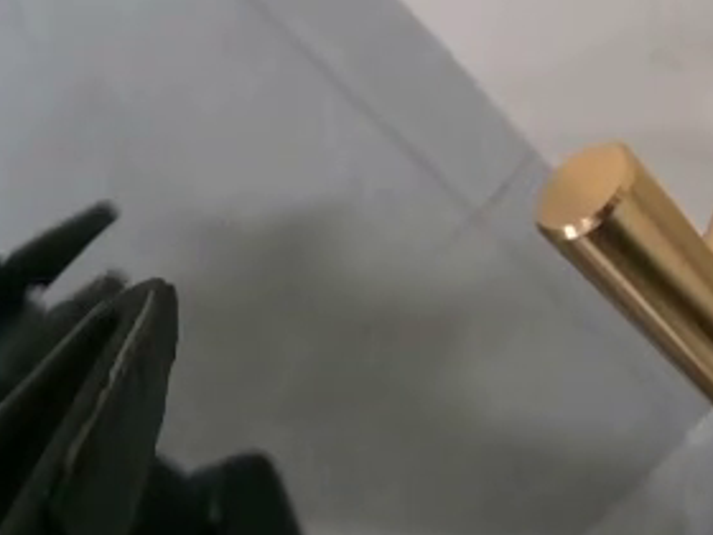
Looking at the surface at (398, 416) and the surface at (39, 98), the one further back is the surface at (398, 416).
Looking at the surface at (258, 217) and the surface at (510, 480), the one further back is the surface at (510, 480).
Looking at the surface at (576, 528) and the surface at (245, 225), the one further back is the surface at (576, 528).
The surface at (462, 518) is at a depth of 85.7 centimetres.
